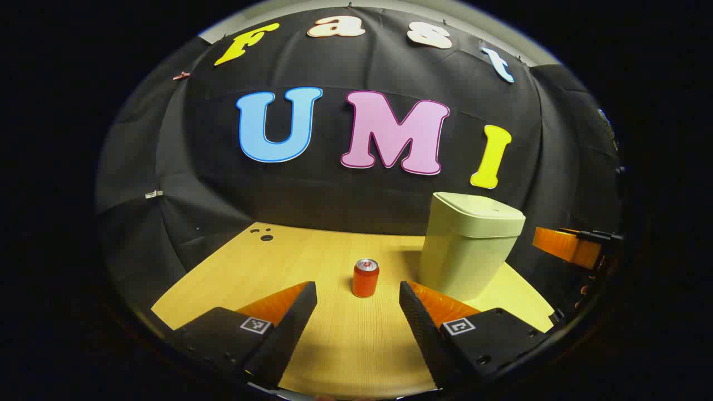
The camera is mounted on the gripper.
What distance is the pop can located at (365,277) from the camera at? Use a full sentence.
The pop can located at (365,277) sits 377 millimeters from the camera.
Where along the depth axis is point (272,180), counting from the camera? Tell me briefly.
The photo places point (272,180) at a depth of 631 millimeters.
Could you tell me how far apart the pop can located at (365,277) and point (439,263) really are? Use a full sentence.
The direct distance between the pop can located at (365,277) and point (439,263) works out to 174 millimeters.
Please report the distance between the lens and point (439,263). Use a full sentence.
From the viewpoint of this photo, point (439,263) is 352 millimeters away.
Depth estimate for point (307,175), please. Tell me briefly.
The range from the camera to point (307,175) is 623 millimeters.
